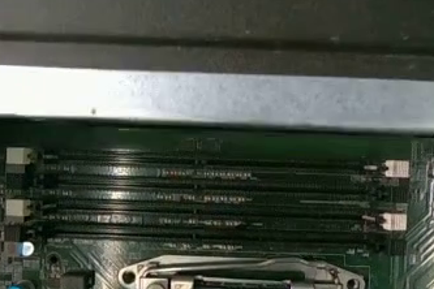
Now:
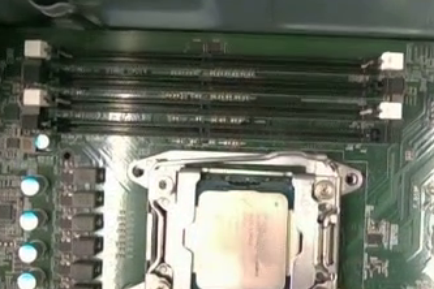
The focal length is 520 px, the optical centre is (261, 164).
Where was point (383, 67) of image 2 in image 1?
[388, 174]
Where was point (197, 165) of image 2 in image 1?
[190, 273]
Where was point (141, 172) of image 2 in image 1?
[132, 277]
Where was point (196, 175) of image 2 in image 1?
[189, 283]
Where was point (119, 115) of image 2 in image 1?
[108, 217]
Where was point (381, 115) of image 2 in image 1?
[385, 225]
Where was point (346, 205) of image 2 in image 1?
out of view
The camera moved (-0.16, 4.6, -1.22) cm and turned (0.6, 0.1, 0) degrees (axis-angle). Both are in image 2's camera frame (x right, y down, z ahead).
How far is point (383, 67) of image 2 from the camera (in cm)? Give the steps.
Match in image 1: (388, 174)
Lens distortion: small
Without the rotation = (388, 174) rotated by (-0.6, -0.1, 0) degrees = (387, 179)
Disparity in y = 179 - 67 = 112 px
Pixels from centre = 179 - 164 = 15 px
Depth = (focal length × move down - pixels from centre × move ahead) / disparity = (520 × 4.6 - 15 × (-1.22)) / 112 = (2392 - (-18.3)) / 112 = 2410.3 / 112 = 21.5 cm
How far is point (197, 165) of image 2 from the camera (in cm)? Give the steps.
Match in image 1: (190, 273)
Lens distortion: small
Without the rotation = (190, 273) rotated by (-0.6, -0.1, 0) degrees = (189, 279)
Disparity in y = 279 - 165 = 114 px
Pixels from centre = 279 - 164 = 115 px
Depth = (focal length × move down - pixels from centre × move ahead) / disparity = (520 × 4.6 - 115 × (-1.22)) / 114 = (2392 - (-140.3)) / 114 = 2532.3 / 114 = 22.2 cm
